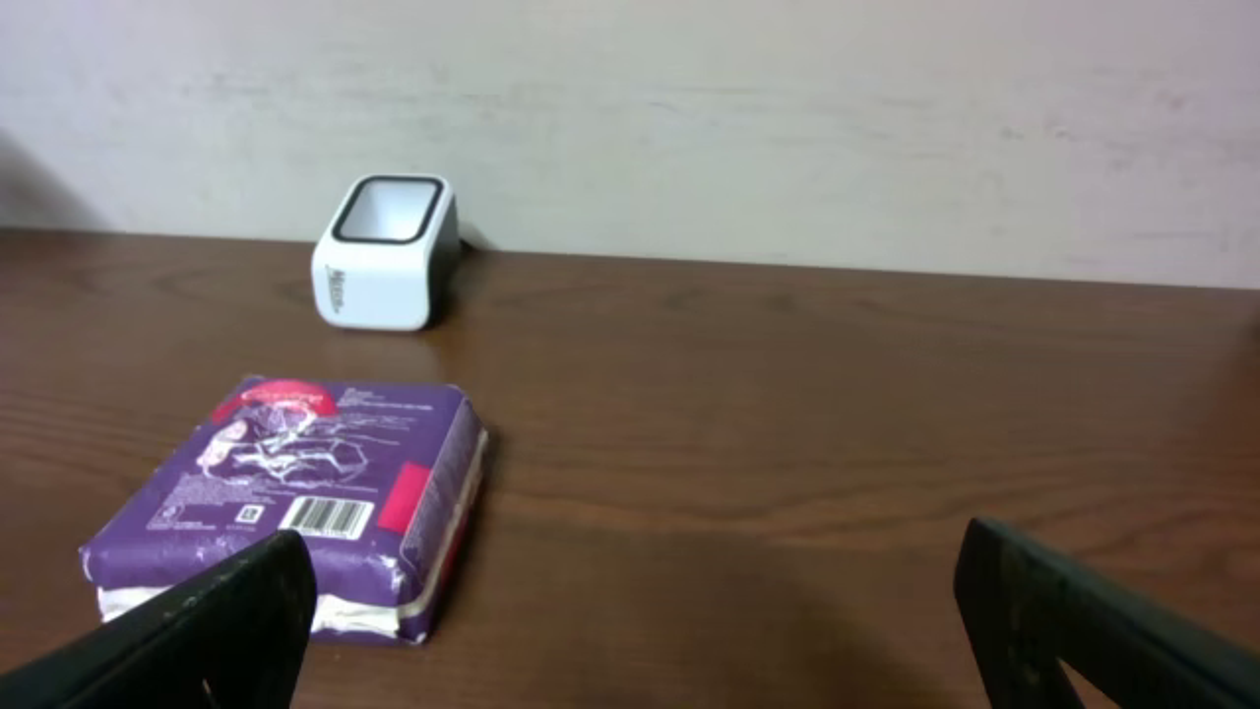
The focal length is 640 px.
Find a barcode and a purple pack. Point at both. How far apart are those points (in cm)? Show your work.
Barcode: pixel (329, 518), depth ~ 24.1 cm
Purple pack: pixel (325, 459), depth ~ 26.8 cm
Difference in the image plane ~ 2.3 cm
Depth difference = 26.8 - 24.1 = 2.7 cm
Total distance = sqrt(difference in the image plane**2 + depth difference**2) = sqrt(2.3**2 + 2.7**2) = 3.5 cm
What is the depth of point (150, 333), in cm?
47.6
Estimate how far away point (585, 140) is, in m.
0.543
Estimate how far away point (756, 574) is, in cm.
29.4
